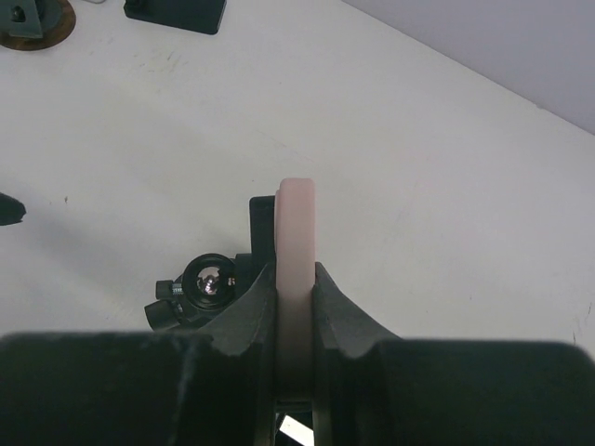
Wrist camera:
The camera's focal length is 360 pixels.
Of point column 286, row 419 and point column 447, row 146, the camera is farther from point column 447, row 146.
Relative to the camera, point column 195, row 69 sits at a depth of 43 centimetres.
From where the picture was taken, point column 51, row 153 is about 36 centimetres away.
